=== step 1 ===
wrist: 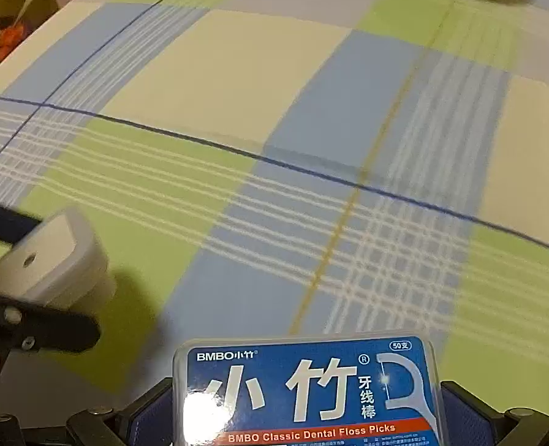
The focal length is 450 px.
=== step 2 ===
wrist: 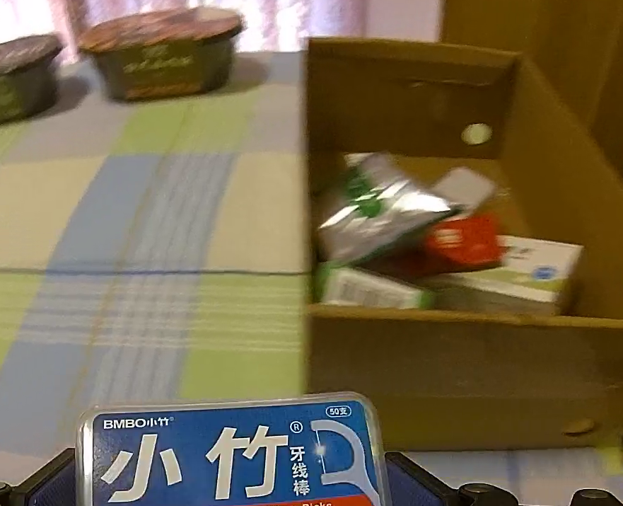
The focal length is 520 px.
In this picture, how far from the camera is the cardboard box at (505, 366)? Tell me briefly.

It's roughly 24.4 cm from the lens.

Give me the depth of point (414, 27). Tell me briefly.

134.5 cm.

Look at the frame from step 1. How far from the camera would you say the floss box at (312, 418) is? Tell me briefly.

10.0 cm, roughly.

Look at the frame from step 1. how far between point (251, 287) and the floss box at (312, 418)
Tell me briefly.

The distance is about 14.0 cm.

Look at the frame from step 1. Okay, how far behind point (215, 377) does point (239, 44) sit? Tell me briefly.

Close to 26.3 cm.

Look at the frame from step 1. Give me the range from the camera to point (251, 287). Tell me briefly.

Estimated at 23.7 cm.

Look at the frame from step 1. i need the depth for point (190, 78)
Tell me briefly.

That's 34.7 cm.

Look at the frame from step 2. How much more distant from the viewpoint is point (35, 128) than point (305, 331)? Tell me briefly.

Around 35.8 cm, I think.

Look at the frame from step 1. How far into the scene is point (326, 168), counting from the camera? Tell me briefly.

Approximately 28.1 cm.

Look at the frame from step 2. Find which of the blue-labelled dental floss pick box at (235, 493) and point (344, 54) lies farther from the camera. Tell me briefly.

Farther: point (344, 54)

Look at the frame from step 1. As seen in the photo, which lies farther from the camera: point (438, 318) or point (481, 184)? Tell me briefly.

Point (481, 184) is deeper.

